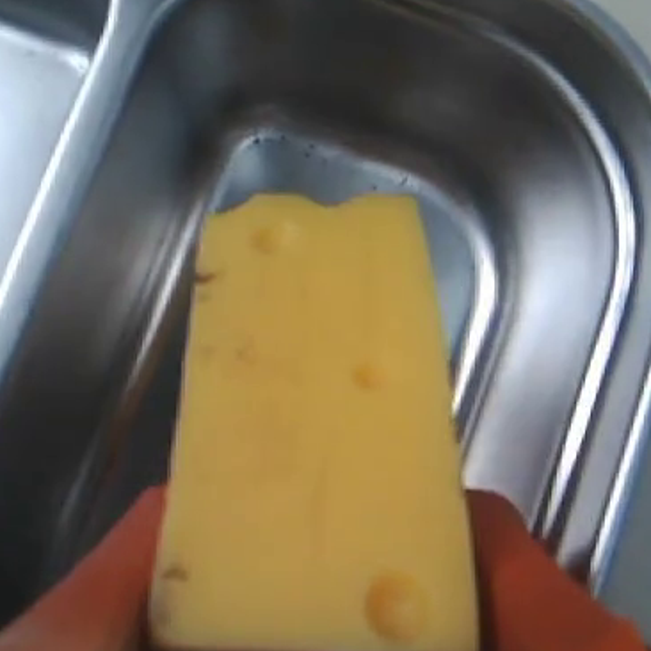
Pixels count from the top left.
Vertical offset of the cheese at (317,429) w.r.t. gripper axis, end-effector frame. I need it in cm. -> 2.6 cm up
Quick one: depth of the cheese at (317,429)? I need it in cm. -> ~10.5 cm
